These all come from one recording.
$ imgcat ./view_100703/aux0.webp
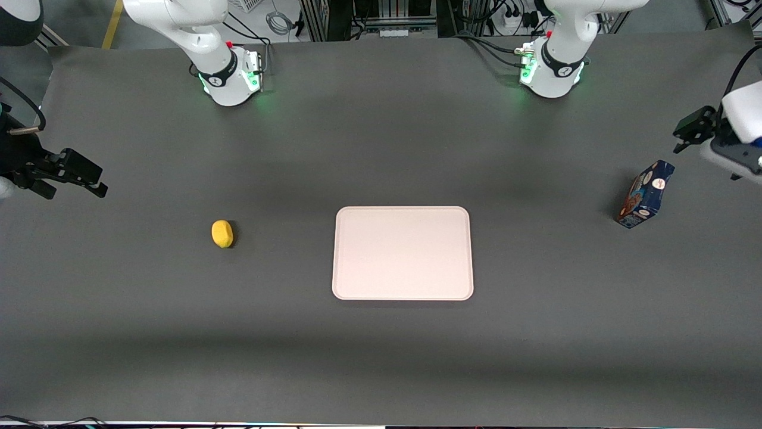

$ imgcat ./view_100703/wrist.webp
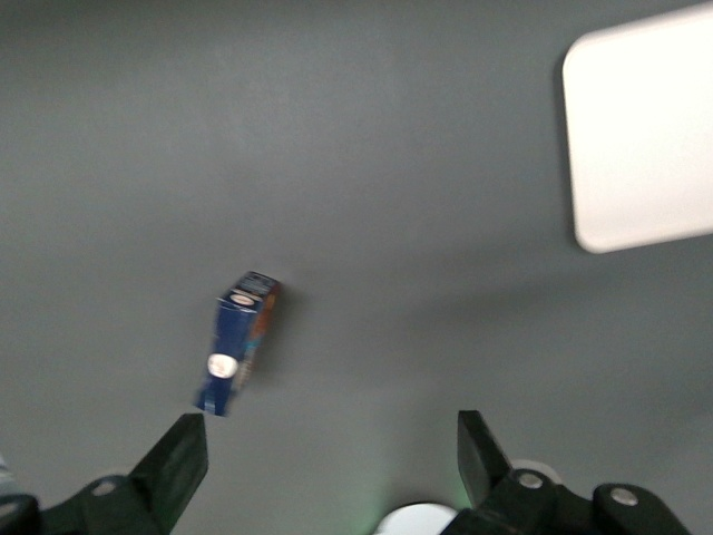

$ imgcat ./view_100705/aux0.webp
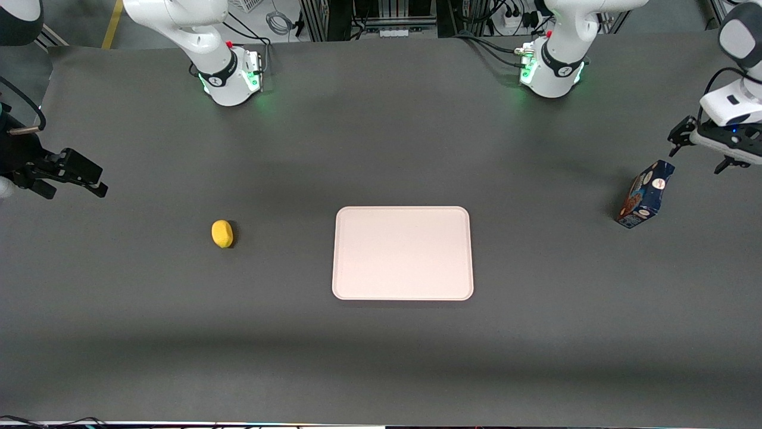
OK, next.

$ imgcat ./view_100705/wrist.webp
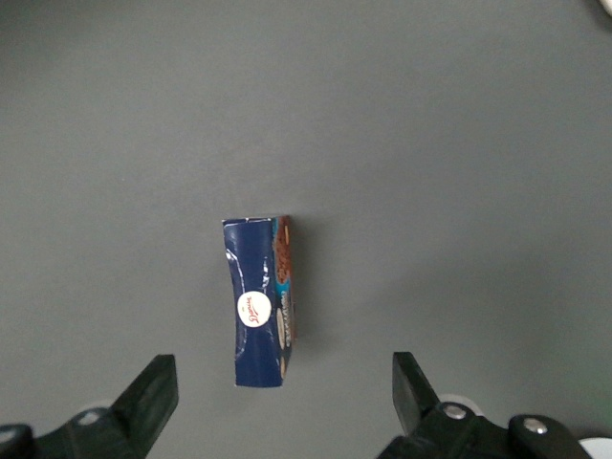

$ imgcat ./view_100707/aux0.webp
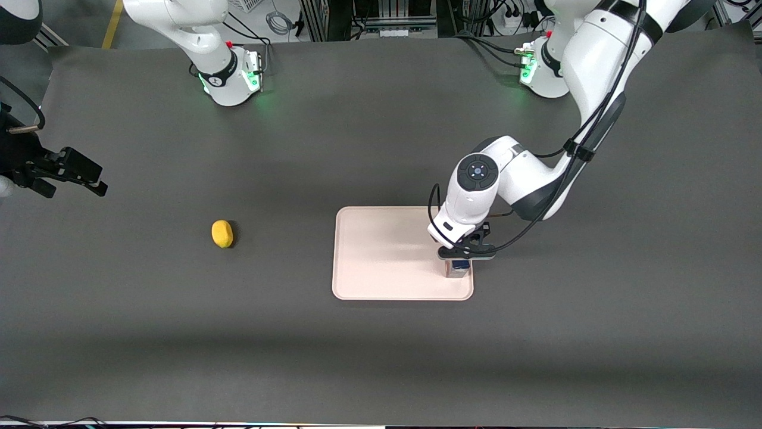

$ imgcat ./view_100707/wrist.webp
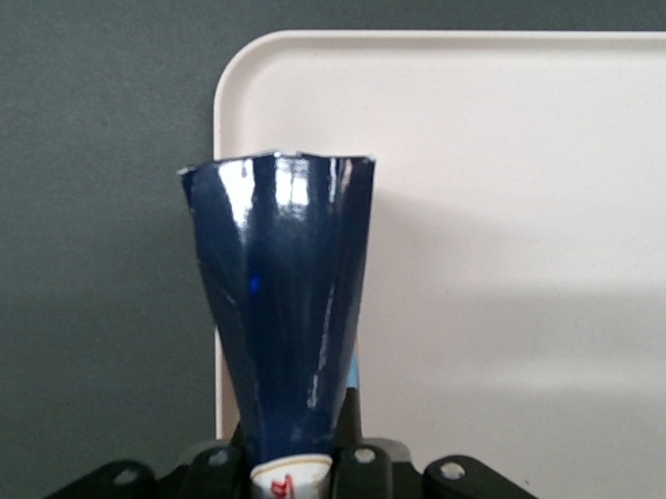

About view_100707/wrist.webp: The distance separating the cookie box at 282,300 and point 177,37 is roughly 179 mm.
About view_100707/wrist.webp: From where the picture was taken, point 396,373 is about 244 mm away.
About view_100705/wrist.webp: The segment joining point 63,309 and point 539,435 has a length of 497 mm.
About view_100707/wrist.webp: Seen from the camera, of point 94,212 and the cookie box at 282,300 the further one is point 94,212.
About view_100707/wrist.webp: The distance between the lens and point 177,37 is 239 mm.
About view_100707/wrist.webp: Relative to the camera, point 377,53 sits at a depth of 236 mm.
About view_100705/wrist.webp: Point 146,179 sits 404 mm from the camera.
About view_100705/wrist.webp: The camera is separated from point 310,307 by 413 mm.
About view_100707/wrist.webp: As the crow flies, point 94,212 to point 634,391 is 266 mm.
